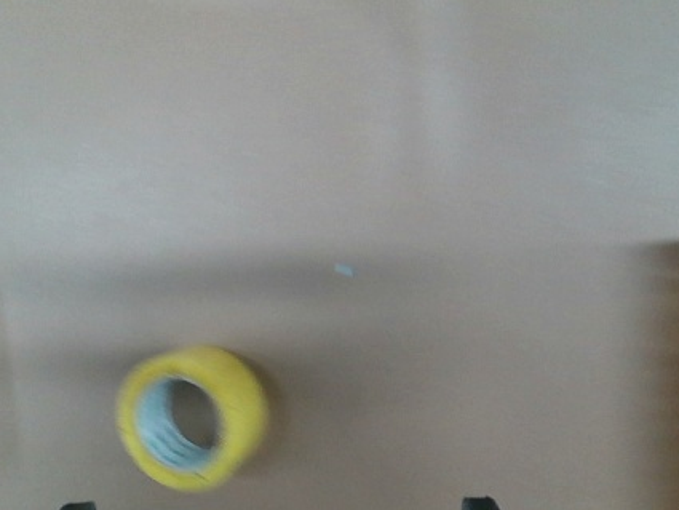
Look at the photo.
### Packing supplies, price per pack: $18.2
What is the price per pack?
The price is $18.2 per pack.

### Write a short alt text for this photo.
A roll of yellow tape lies on a plain, pale brownish surface.

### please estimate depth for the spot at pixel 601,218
43.3 cm

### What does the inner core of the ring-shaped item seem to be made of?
Cardboard or paper

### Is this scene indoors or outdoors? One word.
Indoors

